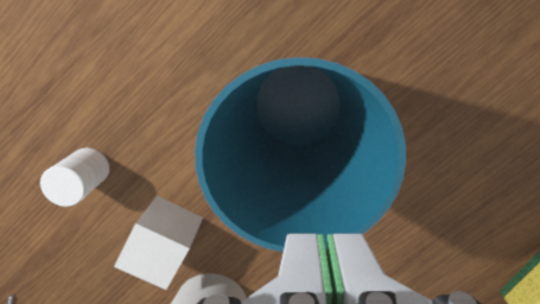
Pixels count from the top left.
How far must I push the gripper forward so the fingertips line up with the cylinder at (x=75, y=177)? The cylinder at (x=75, y=177) is 13.3 cm ahead.
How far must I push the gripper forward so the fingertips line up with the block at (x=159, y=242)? The block at (x=159, y=242) is 12.8 cm ahead.
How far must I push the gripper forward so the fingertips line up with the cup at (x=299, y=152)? The cup at (x=299, y=152) is 14.8 cm ahead.
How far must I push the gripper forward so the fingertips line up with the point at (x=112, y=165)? The point at (x=112, y=165) is 16.7 cm ahead.
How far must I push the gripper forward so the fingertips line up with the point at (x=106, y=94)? The point at (x=106, y=94) is 16.7 cm ahead.
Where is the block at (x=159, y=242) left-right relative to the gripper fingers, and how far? About 9.1 cm left.
